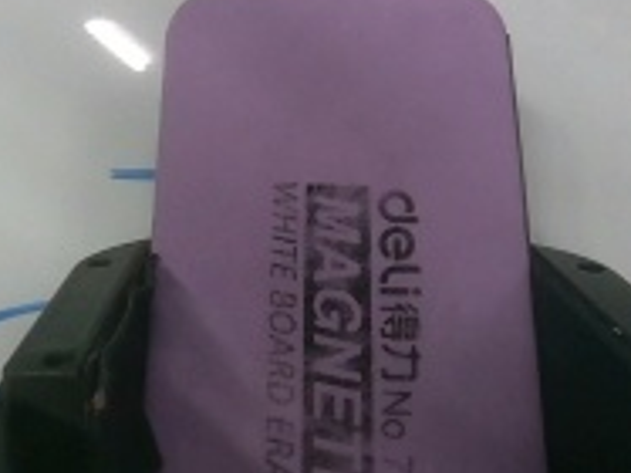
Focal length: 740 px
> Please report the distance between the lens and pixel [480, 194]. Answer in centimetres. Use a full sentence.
The distance between the lens and pixel [480, 194] is 8.9 cm.
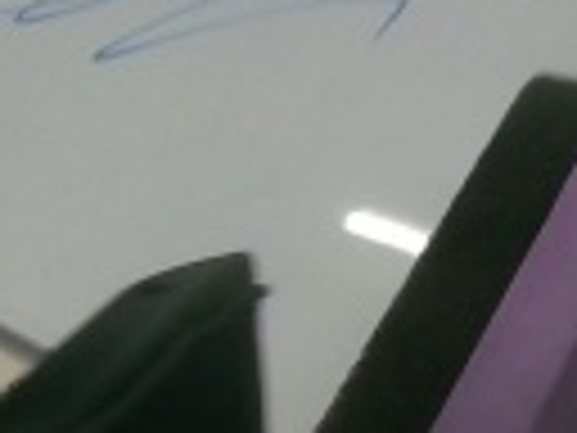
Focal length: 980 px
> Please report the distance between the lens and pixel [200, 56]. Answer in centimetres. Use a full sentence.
The distance between the lens and pixel [200, 56] is 26.8 cm.
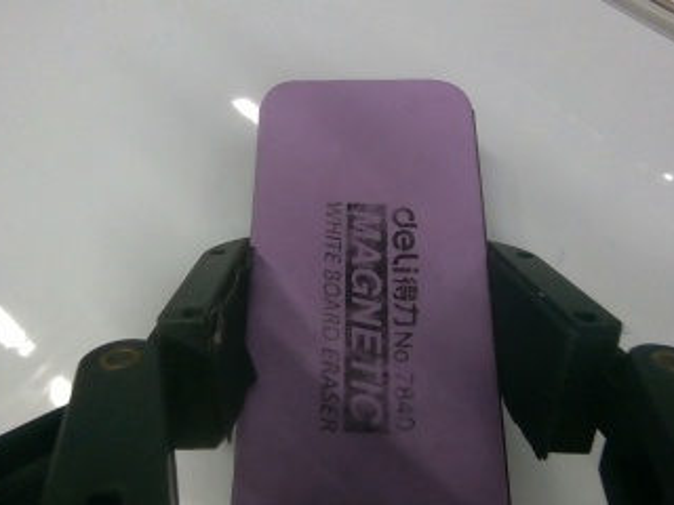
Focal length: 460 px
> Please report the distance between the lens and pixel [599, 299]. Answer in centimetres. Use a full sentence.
The distance between the lens and pixel [599, 299] is 12.5 cm.
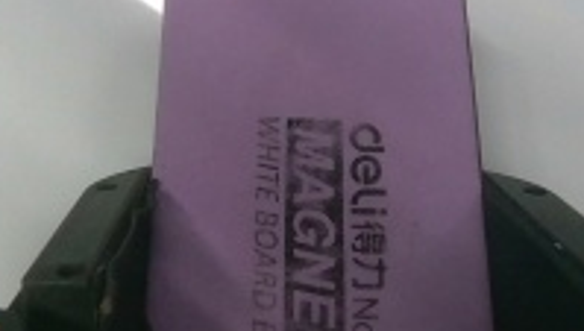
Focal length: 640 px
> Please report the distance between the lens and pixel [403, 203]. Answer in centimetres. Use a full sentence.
The distance between the lens and pixel [403, 203] is 8.5 cm.
